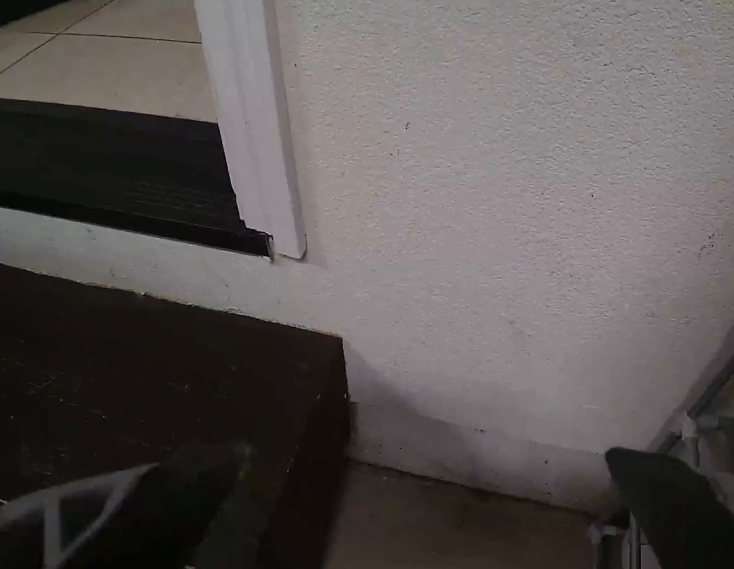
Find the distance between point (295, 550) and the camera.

Point (295, 550) sits 60.1 centimeters from the camera.

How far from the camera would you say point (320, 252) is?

Point (320, 252) has a depth from the camera of 55.8 centimeters.

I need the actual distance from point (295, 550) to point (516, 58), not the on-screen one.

The straight-line distance between point (295, 550) and point (516, 58) is 52.5 centimeters.

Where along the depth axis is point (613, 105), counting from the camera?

Point (613, 105) is at a depth of 36.7 centimeters.

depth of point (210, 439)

The distance from the camera to point (210, 439) is 55.7 centimeters.

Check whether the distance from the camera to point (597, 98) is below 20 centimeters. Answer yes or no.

no

